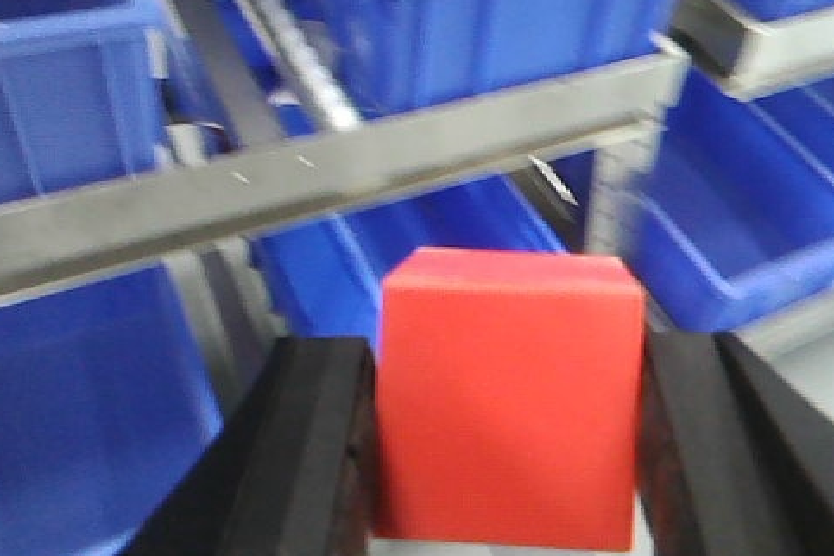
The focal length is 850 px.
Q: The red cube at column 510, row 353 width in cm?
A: ~3 cm
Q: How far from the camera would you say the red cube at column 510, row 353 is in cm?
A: ~11 cm
